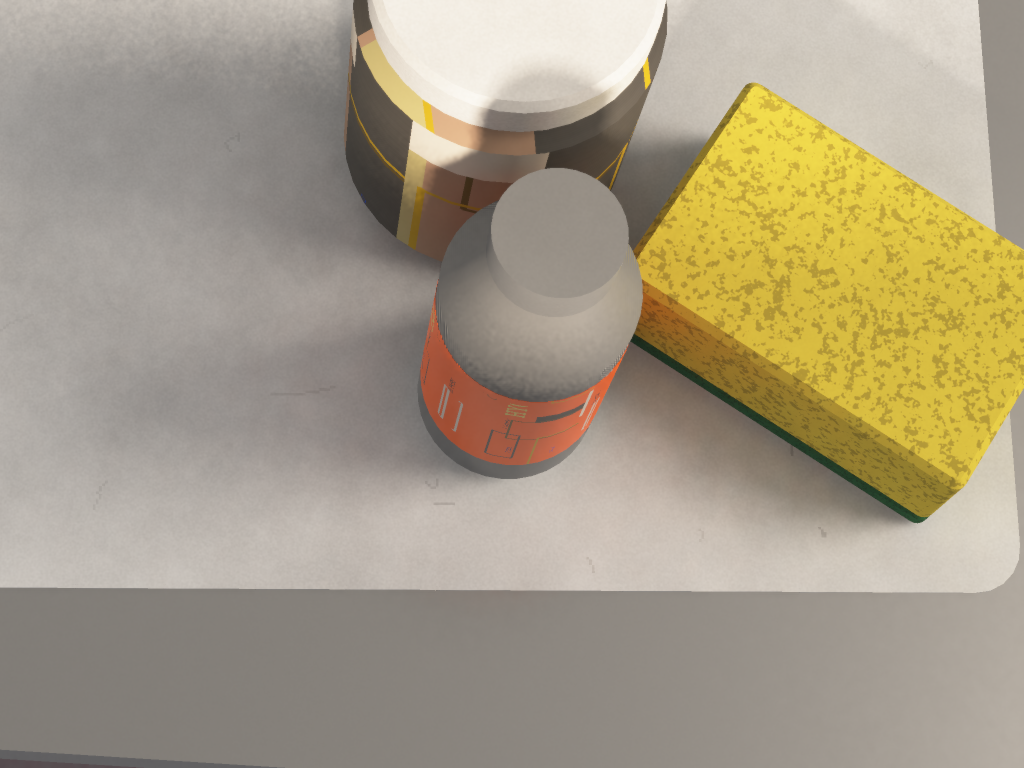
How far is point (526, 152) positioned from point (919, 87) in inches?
6.31

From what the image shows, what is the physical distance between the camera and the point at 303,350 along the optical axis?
24.45 inches

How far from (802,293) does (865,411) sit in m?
0.034

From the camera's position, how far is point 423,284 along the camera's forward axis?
0.629m

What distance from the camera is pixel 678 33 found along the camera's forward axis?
65.8 cm

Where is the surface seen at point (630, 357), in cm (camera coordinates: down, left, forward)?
(-0.7, -3.2, 62.9)

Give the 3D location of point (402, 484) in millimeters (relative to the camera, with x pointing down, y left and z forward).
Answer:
(26, 29, 613)

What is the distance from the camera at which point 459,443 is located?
23.56 inches

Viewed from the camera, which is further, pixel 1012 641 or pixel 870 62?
pixel 870 62

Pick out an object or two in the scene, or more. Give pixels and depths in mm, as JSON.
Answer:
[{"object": "bottle", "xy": [529, 324], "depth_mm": 519}]

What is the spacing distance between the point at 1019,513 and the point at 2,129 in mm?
293

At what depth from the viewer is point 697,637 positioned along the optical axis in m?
0.610

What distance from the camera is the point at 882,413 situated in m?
0.589

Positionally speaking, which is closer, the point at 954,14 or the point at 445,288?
the point at 445,288

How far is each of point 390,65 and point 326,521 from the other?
0.418ft

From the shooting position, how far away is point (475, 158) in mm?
554

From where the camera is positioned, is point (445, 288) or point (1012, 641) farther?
point (1012, 641)

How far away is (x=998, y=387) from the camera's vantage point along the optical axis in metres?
0.594
